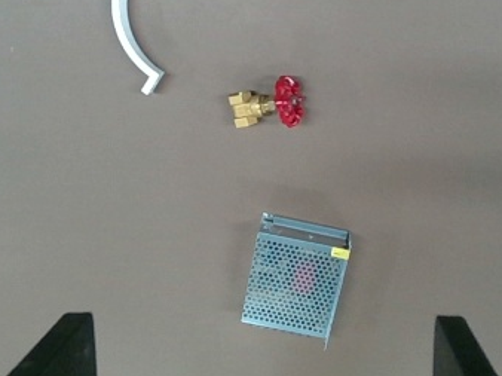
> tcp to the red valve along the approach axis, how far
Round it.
0.41 m
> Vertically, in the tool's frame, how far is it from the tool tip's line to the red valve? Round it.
0.05 m up
